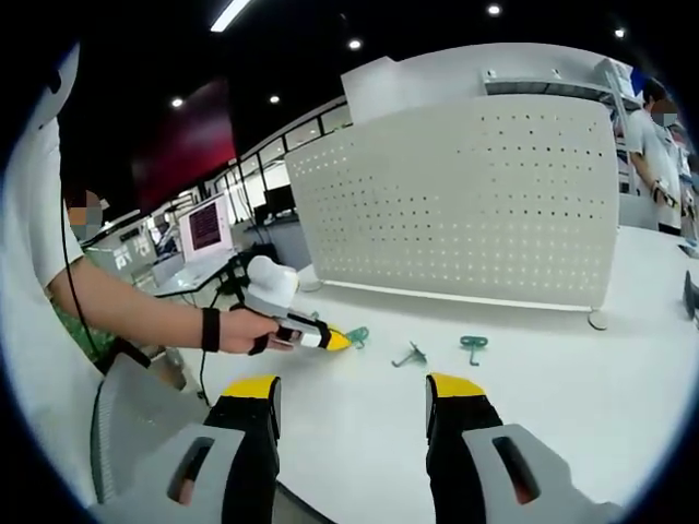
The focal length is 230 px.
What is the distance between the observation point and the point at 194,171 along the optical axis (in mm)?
597

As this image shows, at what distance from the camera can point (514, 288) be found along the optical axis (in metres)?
0.348

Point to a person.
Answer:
(656, 141)

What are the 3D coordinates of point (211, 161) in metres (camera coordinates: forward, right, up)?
(0.583, -0.457, 0.353)

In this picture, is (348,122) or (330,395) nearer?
(330,395)

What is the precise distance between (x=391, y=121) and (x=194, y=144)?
660 mm

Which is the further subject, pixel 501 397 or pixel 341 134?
pixel 341 134

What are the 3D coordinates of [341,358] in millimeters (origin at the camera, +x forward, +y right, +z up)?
(358, -19, -144)

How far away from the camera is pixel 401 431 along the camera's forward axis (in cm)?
21.4

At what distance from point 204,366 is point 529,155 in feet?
2.322

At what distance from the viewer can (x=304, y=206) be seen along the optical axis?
57.0cm

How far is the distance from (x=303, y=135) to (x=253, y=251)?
2719 millimetres

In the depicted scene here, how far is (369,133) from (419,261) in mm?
271

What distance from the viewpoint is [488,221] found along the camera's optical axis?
1.093 ft

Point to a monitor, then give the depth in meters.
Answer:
[205,229], 0.781 meters

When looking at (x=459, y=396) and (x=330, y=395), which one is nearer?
(x=459, y=396)

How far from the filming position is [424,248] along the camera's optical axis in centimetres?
42.9

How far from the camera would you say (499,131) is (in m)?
0.255

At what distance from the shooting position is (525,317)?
0.320 m
